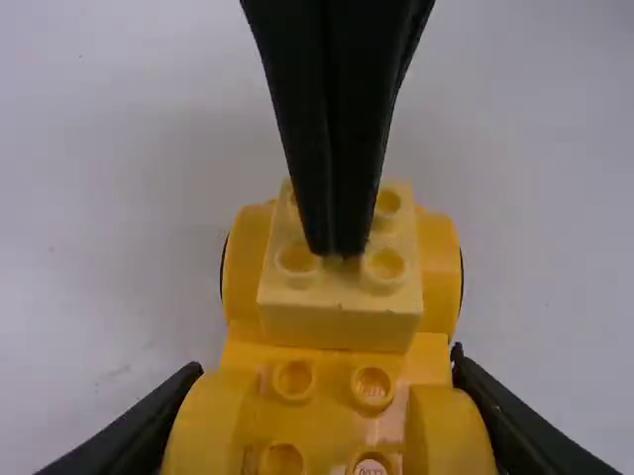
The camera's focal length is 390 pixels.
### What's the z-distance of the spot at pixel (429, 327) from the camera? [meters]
~0.085 m

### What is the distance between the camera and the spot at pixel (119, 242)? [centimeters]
~13.1 cm

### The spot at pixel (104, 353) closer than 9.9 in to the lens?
Yes

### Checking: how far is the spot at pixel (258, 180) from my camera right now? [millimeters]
~148 mm

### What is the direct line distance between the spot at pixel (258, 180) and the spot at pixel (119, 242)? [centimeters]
~5.3 cm

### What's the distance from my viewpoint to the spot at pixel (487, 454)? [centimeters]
~5.5 cm

